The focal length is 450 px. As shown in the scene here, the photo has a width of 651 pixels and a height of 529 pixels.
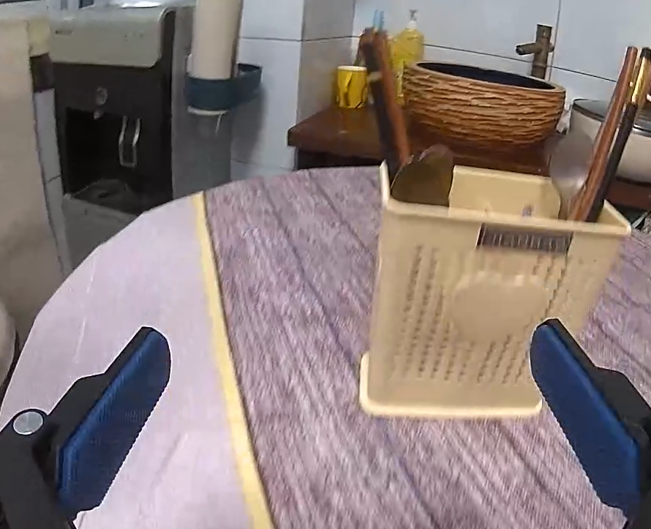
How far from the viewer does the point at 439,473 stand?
0.25m

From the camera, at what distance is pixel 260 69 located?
0.86 meters

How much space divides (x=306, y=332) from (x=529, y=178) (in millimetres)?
207

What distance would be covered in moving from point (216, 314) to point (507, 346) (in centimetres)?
23.1

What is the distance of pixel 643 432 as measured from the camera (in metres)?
0.06

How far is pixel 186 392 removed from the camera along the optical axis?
29.4cm

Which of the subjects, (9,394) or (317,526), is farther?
(9,394)

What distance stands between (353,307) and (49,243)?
854 mm

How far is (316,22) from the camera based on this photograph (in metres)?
0.91

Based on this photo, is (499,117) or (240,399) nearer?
(240,399)

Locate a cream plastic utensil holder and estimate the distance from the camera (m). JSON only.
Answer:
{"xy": [483, 286], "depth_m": 0.228}

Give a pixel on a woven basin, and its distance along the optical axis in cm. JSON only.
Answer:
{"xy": [483, 107], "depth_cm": 78.9}

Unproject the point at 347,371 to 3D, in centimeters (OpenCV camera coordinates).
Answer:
(1.5, 8.0, 32.7)

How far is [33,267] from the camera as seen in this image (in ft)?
2.88

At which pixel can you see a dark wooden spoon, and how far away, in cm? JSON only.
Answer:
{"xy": [421, 176], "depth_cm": 24.3}

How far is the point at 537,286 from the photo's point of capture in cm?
22.6

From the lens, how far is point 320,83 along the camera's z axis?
102.6 cm

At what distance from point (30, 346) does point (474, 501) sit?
0.34 m

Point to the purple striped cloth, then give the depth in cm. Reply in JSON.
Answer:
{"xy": [421, 513], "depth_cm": 22.6}

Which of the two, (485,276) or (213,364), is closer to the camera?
(485,276)

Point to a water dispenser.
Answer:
[136, 88]

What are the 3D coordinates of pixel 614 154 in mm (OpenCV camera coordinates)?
(183, -64, 235)
